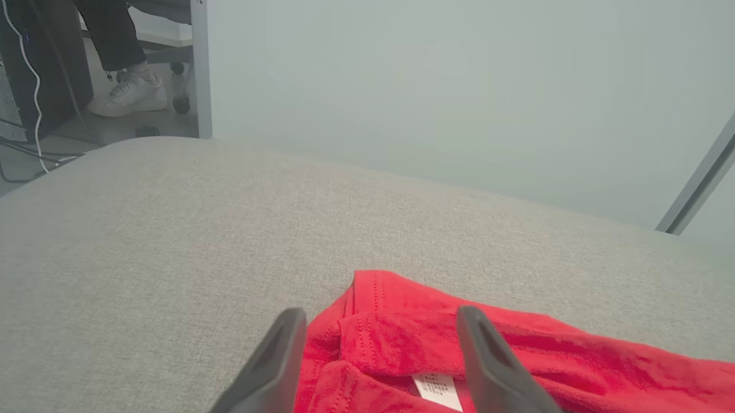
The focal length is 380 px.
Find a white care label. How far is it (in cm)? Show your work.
Pixel: (437, 388)
Edges: (413, 378), (457, 394)
Size in the image = √((457 - 413)² + (394 - 378)²) = 47 px
True size ≈ 2.6 cm
Depth = focal length × true size / size in the image = 380 × 2.6 / 47 = 21.0 cm
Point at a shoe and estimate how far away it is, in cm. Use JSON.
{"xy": [135, 97], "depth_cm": 160.2}
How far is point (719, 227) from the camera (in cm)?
78.2
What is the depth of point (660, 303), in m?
0.32
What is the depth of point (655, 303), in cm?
31.9
